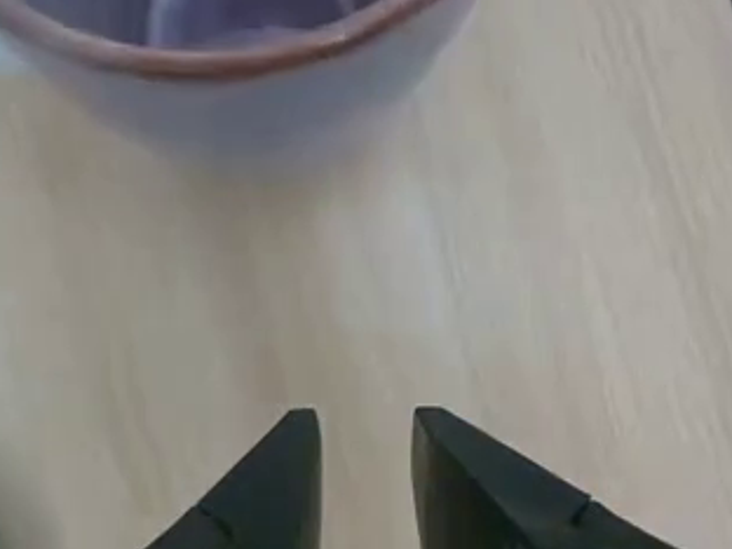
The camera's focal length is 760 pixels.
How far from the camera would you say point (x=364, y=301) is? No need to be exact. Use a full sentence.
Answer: The z-distance from the camera to point (x=364, y=301) is 19 centimetres.
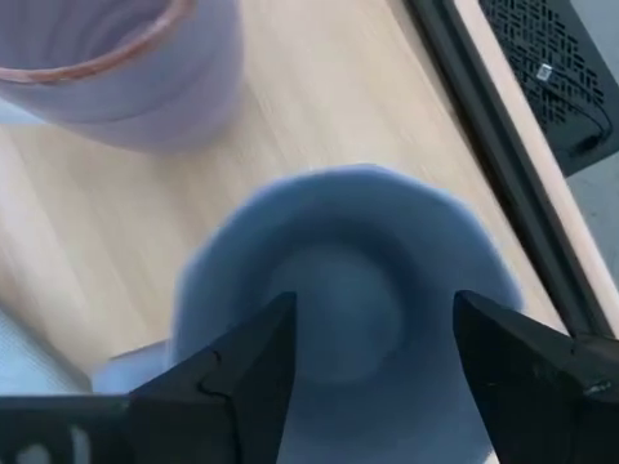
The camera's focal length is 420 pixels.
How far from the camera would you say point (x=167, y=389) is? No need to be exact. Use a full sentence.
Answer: The z-distance from the camera to point (x=167, y=389) is 6 centimetres.
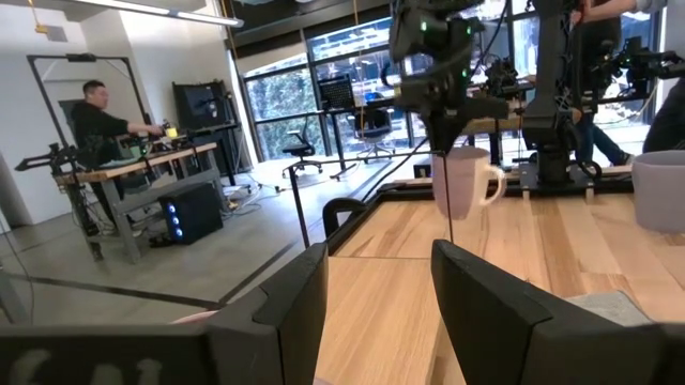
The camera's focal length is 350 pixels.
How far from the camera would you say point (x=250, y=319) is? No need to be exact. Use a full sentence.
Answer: The z-distance from the camera to point (x=250, y=319) is 6 centimetres.
